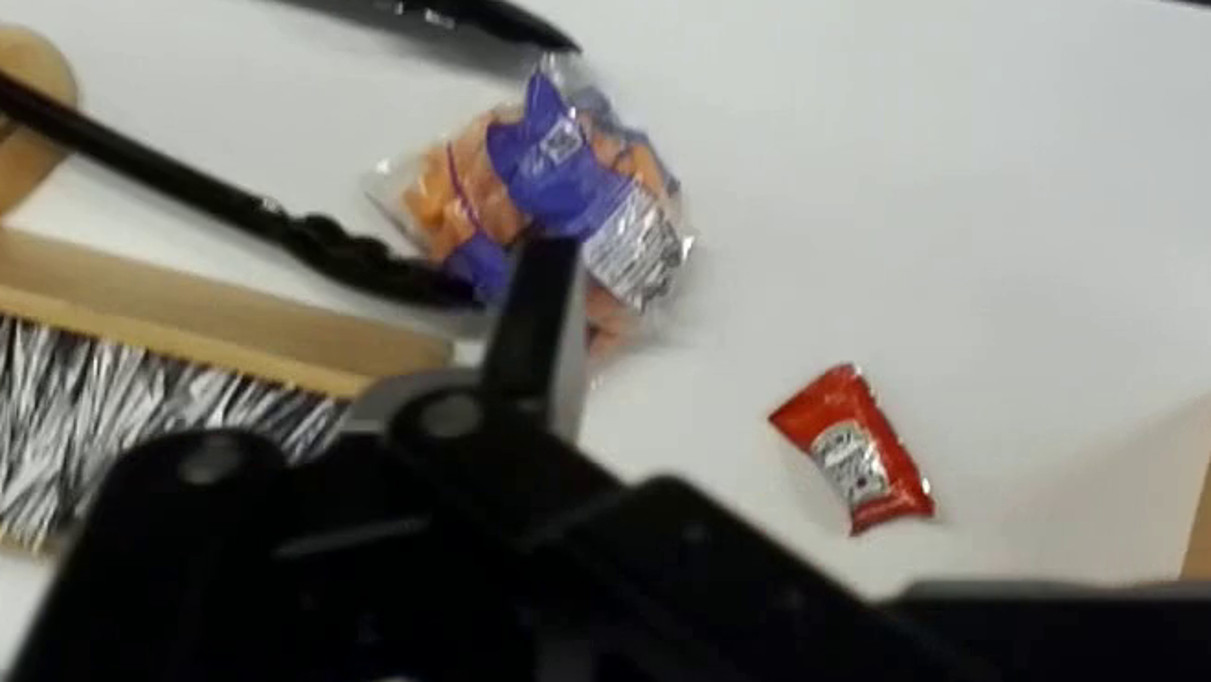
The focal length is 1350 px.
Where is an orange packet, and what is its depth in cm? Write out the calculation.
Location: (853, 449)
Opposite edges: (806, 386), (904, 517)
Apparent size = √((904 − 806)² + (517 − 386)²) = 164 px
Physical size ≈ 6.3 cm
Depth = focal length × physical size / apparent size = 1350 × 6.3 / 164 = 51.9 cm
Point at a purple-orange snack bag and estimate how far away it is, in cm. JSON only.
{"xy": [552, 184], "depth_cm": 47.6}
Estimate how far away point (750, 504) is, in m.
0.532
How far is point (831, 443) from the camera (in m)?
0.521
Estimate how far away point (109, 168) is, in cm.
49.0
